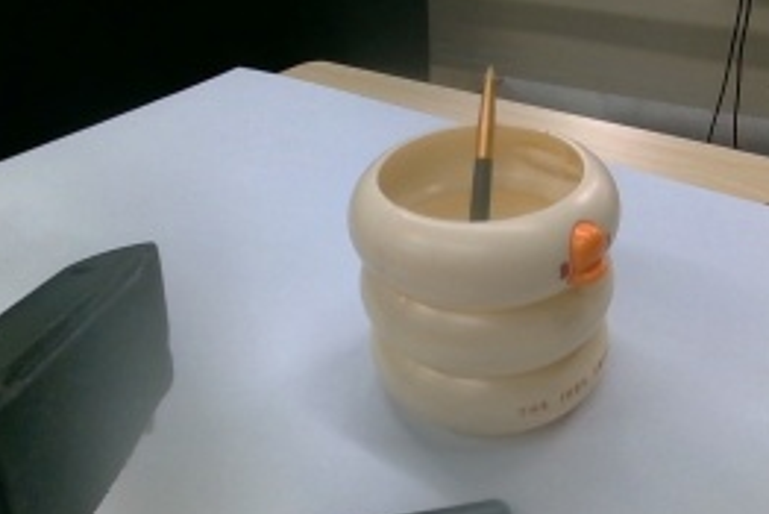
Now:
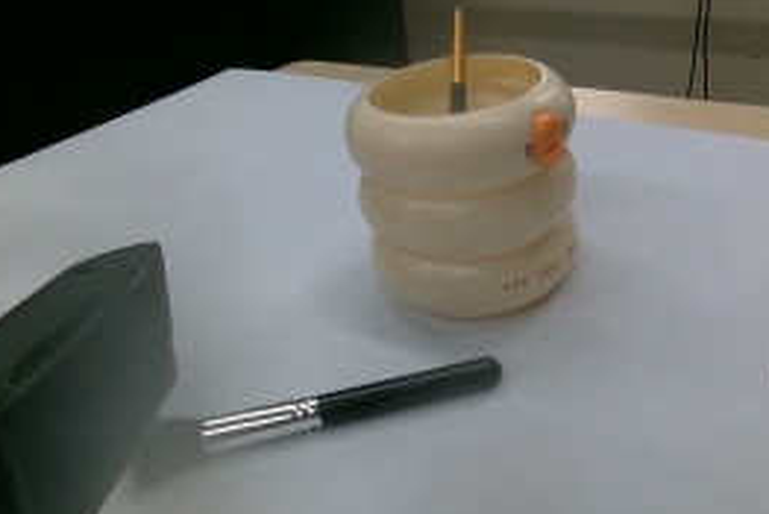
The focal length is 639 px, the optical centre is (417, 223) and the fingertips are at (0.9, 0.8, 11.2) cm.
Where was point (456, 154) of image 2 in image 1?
[477, 265]
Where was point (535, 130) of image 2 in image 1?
[574, 246]
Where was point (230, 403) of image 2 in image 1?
out of view
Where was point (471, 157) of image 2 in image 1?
[494, 271]
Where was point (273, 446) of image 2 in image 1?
out of view
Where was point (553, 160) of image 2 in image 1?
[591, 279]
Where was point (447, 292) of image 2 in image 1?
[454, 406]
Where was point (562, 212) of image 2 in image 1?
[593, 327]
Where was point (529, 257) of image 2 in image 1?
[552, 376]
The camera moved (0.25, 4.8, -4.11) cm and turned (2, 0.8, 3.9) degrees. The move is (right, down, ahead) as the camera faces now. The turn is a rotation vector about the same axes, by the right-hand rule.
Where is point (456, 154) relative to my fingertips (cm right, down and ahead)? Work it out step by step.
In image 1: (477, 265)
Lens distortion: small
Corrected for the turn = (477, 265) rotated by (-2, -0.8, -3.9) degrees = (472, 283)
Parallax in y = 283 - 154 = 129 px
Pixels from centre = 283 - 223 = 60 px
Depth = (focal length × move down - pixels from centre × move ahead) / parallax = (639 × 4.8 - 60 × (-4.11)) / 129 = (3067.2 - (-246.6)) / 129 = 3313.8 / 129 = 25.7 cm
Right of the camera = (x - centre x) × depth / focal length = (456 - 417) × 25.7 / 639 = 1.6 cm
Down from the camera = (y - centre y) × depth / focal length = (154 - 223) × 25.7 / 639 = -2.8 cm
Offset = (right, down, depth) - fingertips = (1.6, -2.8, 25.7) - (0.9, 0.8, 11.2) = (0.7, -3.6, 14.5) cm
If I closed now, would that point be between the fingertips? no
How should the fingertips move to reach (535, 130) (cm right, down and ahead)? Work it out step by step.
In image 1: (574, 246)
Lens distortion: small
Corrected for the turn = (574, 246) rotated by (-2, -0.8, -3.9) degrees = (567, 258)
Parallax in y = 258 - 130 = 128 px
Pixels from centre = 258 - 223 = 35 px
Depth = (focal length × move down - pixels from centre × move ahead) / parallax = (639 × 4.8 - 35 × (-4.11)) / 128 = (3067.2 - (-143.85)) / 128 = 3211.05 / 128 = 25.1 cm
Right of the camera = (x - centre x) × depth / focal length = (535 - 417) × 25.1 / 639 = 4.6 cm
Down from the camera = (y - centre y) × depth / focal length = (130 - 223) × 25.1 / 639 = -3.7 cm
Offset = (right, down, depth) - fingertips = (4.6, -3.7, 25.1) - (0.9, 0.8, 11.2) = (3.7, -4.5, 13.9) cm
If I closed now, would that point be between the fingertips? no
